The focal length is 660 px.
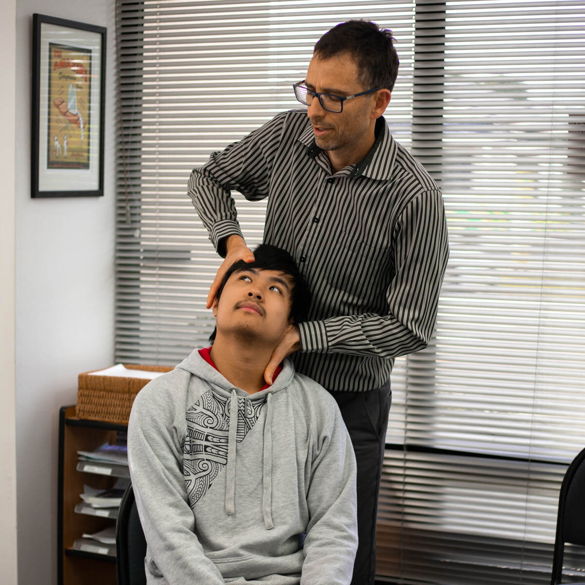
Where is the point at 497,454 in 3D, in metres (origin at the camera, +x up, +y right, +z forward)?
(-0.62, 0.78, 2.53)

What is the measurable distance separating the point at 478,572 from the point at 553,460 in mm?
529

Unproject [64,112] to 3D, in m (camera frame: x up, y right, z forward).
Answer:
(0.68, -0.86, 2.50)

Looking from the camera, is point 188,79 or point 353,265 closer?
point 353,265

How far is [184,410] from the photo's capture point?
154 centimetres

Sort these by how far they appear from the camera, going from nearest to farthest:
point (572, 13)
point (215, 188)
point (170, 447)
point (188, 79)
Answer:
1. point (170, 447)
2. point (215, 188)
3. point (572, 13)
4. point (188, 79)

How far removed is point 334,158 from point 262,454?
0.76 m

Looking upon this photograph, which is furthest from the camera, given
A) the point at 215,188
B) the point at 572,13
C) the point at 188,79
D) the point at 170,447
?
the point at 188,79

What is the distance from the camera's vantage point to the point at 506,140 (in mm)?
2455

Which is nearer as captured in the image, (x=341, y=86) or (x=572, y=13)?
(x=341, y=86)

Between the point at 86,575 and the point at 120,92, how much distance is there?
6.53ft

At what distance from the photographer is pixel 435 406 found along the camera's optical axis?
2570 millimetres

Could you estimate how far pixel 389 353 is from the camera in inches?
64.4

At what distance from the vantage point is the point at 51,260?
250cm

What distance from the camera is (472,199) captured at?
249 cm

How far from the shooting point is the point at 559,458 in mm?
2469

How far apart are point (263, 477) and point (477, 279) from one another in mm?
1326

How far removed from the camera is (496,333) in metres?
2.50

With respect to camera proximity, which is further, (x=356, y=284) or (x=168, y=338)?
(x=168, y=338)

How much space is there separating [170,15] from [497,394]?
6.58 ft

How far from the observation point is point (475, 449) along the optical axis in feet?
8.36

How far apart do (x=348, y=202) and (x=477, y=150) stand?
1.00 m

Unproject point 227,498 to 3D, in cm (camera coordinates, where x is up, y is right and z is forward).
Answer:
(-46, -15, 150)
